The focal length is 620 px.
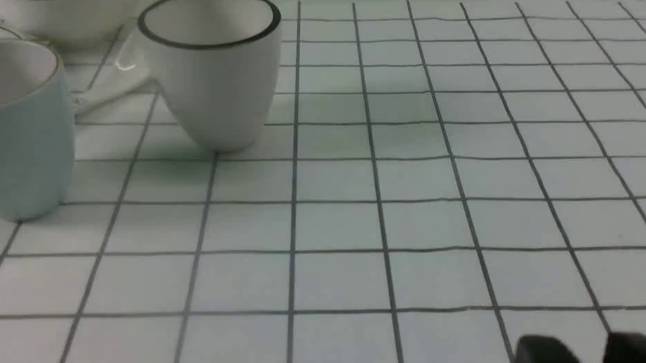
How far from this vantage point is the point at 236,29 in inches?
15.16

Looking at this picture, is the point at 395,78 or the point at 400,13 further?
the point at 400,13

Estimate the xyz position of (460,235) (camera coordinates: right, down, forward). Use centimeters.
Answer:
(7.3, 2.9, 33.0)

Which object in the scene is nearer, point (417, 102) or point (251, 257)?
point (251, 257)

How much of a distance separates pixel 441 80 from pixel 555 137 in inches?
3.85

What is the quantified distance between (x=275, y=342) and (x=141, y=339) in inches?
2.34

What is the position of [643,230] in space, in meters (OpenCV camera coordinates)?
(0.174, 0.026, 0.332)

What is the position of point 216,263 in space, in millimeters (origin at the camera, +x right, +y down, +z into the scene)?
(-53, 42, 317)

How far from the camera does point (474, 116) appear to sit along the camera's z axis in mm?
422

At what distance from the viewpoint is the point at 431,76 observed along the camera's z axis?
1.529 feet

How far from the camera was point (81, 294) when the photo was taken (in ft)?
0.990

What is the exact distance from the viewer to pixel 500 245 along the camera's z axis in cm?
32.4

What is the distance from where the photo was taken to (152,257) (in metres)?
0.321

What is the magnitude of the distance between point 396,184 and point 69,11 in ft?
0.864

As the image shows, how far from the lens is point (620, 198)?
353 mm

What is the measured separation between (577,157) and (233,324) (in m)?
0.237

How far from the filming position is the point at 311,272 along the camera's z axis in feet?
1.020

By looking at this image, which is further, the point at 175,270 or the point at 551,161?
the point at 551,161

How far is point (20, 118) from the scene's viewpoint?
299 mm

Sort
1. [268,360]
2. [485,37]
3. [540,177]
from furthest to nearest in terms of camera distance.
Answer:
1. [485,37]
2. [540,177]
3. [268,360]

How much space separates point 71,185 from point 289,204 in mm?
125

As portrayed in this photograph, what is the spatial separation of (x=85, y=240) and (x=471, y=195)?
0.211 m

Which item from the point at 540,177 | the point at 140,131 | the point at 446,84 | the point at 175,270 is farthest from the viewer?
the point at 446,84
